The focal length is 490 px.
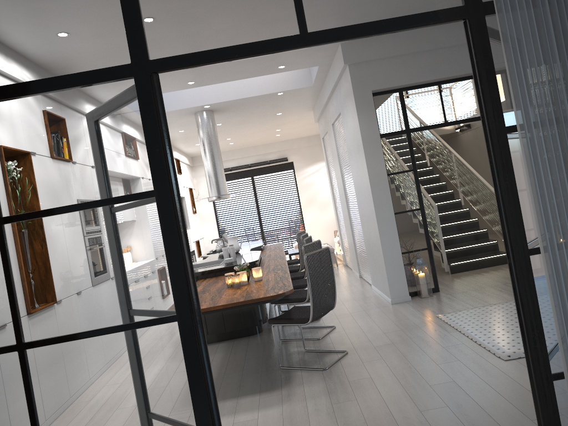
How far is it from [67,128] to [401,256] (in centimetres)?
493

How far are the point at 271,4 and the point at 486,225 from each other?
34.8 ft

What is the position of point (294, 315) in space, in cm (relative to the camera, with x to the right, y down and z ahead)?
(10, 107, 454)

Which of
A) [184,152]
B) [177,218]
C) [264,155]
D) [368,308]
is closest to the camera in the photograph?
[177,218]

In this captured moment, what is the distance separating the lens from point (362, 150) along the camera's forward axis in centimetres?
629

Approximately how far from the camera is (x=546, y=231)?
1757mm

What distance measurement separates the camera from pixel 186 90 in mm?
8174

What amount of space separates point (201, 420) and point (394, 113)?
17.0 feet

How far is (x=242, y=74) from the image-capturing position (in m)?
6.75

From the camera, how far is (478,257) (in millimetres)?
7408

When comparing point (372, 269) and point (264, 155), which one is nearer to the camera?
point (372, 269)

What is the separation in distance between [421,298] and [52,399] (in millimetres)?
5004

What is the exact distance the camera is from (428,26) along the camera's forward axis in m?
2.04

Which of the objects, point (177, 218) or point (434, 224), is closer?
point (177, 218)

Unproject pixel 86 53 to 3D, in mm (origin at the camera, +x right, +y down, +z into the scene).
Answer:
(-804, -598, 2006)

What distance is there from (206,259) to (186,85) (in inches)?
99.6

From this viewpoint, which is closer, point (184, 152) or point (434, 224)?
point (434, 224)

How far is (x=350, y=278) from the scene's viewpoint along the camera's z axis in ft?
28.1

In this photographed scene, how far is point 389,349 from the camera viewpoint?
4492 mm

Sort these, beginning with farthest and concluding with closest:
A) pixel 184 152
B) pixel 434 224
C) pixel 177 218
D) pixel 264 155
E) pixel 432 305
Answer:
pixel 264 155
pixel 184 152
pixel 434 224
pixel 432 305
pixel 177 218

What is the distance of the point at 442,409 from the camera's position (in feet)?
10.4

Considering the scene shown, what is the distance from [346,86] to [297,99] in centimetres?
261

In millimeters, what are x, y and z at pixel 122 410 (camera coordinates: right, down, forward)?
(-651, 849, 1988)
